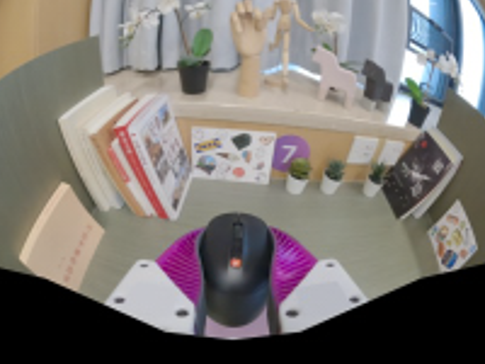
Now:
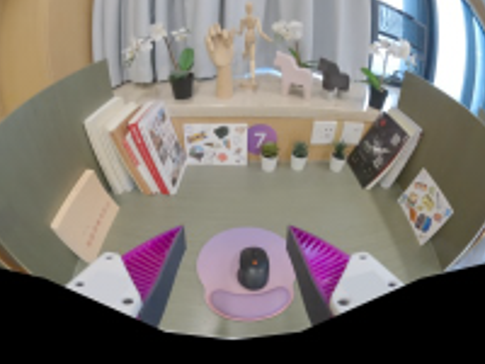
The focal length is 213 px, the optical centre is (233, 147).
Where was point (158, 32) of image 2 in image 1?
[169, 3]
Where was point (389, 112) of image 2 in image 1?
[431, 133]
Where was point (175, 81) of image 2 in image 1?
[186, 69]
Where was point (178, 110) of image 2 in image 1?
[186, 108]
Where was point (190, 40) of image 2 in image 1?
[207, 19]
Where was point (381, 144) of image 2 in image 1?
[421, 169]
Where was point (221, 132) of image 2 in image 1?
[241, 141]
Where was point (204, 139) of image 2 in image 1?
[218, 148]
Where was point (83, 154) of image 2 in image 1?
[59, 161]
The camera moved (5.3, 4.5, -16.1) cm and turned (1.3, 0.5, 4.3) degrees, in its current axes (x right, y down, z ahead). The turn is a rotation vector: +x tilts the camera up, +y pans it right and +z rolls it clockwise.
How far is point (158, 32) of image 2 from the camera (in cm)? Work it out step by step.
In image 1: (169, 3)
Lens distortion: too large to triangulate
Estimated depth ≈ 53.3 cm
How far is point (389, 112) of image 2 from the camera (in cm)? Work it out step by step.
In image 1: (431, 133)
Lens distortion: too large to triangulate
Estimated depth ≈ 60.2 cm
